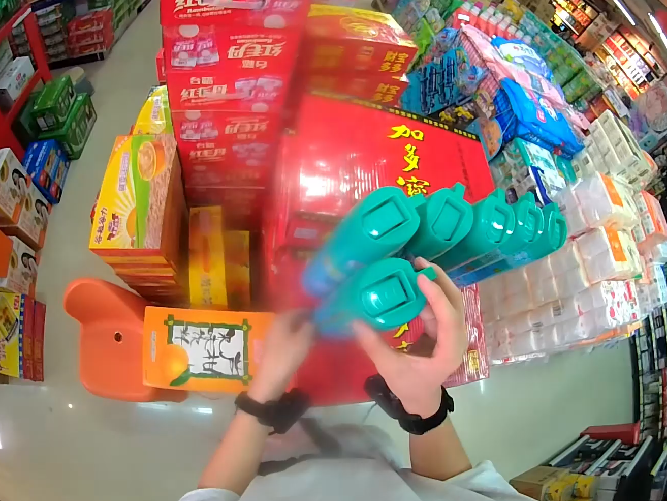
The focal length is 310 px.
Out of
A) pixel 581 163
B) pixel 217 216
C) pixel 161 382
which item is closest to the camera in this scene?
pixel 161 382

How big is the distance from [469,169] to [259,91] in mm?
479

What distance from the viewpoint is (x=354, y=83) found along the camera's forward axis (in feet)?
2.54

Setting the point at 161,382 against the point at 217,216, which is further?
the point at 217,216

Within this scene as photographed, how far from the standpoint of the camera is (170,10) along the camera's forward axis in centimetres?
36.5

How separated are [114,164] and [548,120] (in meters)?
1.90

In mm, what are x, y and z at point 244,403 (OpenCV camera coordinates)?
(-112, 192, 348)

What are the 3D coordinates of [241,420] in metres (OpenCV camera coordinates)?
(-0.115, 0.211, 0.335)

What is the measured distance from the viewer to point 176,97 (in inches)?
22.36

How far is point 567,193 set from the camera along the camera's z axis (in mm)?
950

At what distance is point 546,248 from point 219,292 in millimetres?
827

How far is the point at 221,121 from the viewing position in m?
0.68

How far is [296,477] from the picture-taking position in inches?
11.70

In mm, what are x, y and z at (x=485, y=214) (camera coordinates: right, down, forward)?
(171, -40, 322)

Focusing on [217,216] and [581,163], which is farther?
[581,163]

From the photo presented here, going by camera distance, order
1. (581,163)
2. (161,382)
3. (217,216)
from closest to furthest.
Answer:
1. (161,382)
2. (217,216)
3. (581,163)

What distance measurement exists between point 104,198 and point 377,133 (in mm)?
672

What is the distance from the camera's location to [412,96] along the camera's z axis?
76.15 inches

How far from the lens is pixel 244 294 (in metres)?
1.12

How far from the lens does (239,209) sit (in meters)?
1.11

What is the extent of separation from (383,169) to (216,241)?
632mm

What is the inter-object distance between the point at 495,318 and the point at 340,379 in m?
1.06
